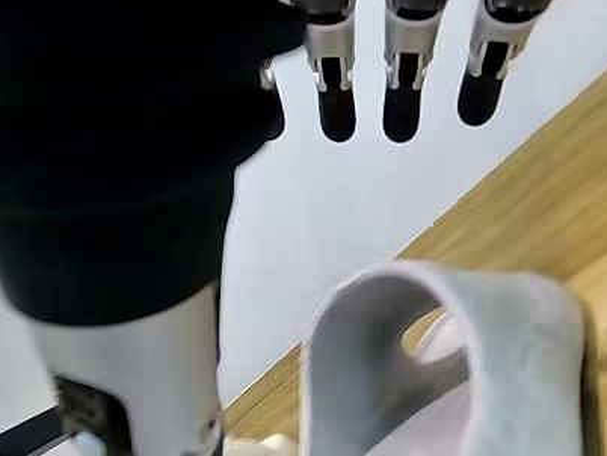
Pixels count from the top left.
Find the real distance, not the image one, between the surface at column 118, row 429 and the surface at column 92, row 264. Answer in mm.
27 millimetres

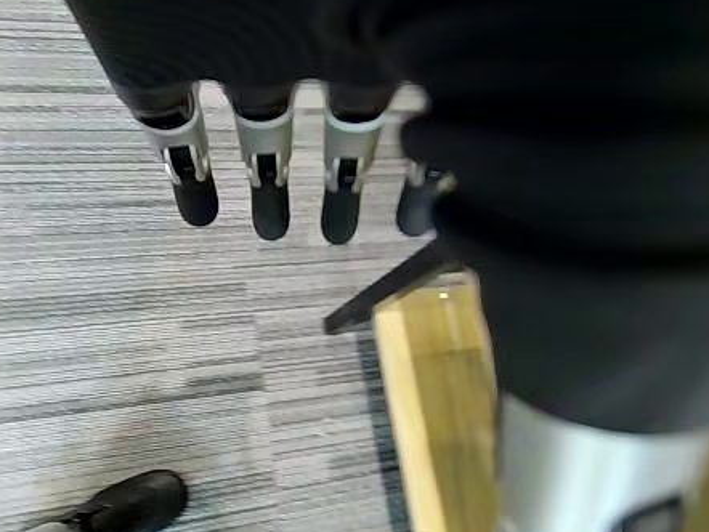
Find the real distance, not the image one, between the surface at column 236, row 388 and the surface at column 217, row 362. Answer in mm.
39 millimetres

